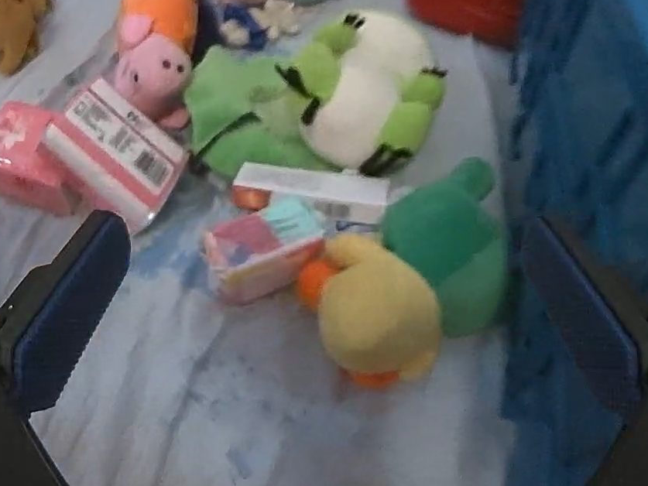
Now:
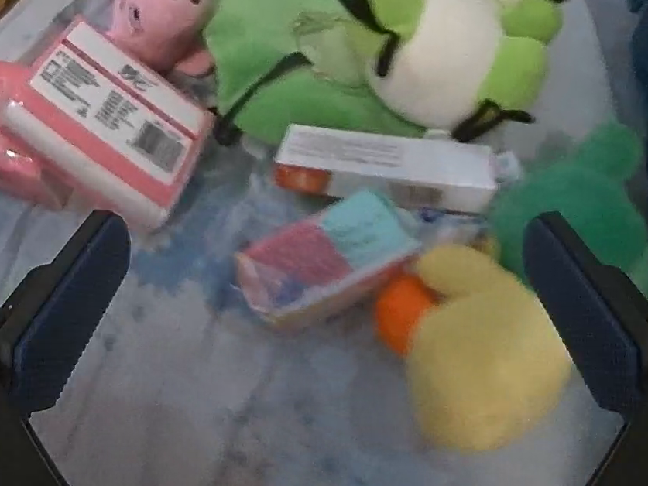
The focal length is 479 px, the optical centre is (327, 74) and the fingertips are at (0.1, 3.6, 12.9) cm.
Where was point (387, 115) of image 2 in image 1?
[314, 159]
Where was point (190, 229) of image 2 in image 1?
[168, 234]
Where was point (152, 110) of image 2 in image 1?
[147, 143]
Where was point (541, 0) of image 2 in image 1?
[428, 75]
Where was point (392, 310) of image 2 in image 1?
[310, 277]
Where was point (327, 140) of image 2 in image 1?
[270, 173]
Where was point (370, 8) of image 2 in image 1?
[300, 79]
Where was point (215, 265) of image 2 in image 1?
[185, 257]
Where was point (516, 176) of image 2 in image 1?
[403, 196]
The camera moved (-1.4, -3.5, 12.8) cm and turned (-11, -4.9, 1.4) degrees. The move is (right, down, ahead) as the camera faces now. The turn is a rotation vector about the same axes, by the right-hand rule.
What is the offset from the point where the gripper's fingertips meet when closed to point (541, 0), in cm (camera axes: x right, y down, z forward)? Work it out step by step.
Match in image 1: (428, 75)
Lens distortion: too large to triangulate
Estimated depth ≈ 29.8 cm
Right of the camera ≈ 14.5 cm
Down from the camera ≈ -5.0 cm
Offset = (right, down, depth) - fingertips = (14.5, -5.0, 29.8) - (0.1, 3.6, 12.9) = (14.4, -8.6, 16.9) cm
Between the fingers? no
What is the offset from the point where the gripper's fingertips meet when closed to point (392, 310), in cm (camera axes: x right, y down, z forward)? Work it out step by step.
Match in image 1: (310, 277)
Lens distortion: noticeable, but triangulation still works here
Without the rotation = (310, 277) rotated by (11, 4.9, -1.4) degrees = (355, 175)
Parallax in y = 175 - 310 = -135 px
Pixels from centre = 175 - 74 = 101 px
Depth = (focal length · move down - pixels from centre · move ahead) / parallax = (479 · (-3.5) - 101 · 12.8) / (-135) = (-1676.5 - 1292.8) / (-135) = -2969.3 / (-135) = 22.0 cm
Right of the camera ≈ 3.3 cm
Down from the camera ≈ 12.0 cm
Offset = (right, down, depth) - fingertips = (3.3, 12.0, 22.0) - (0.1, 3.6, 12.9) = (3.2, 8.4, 9.1) cm
Between the fingers? no
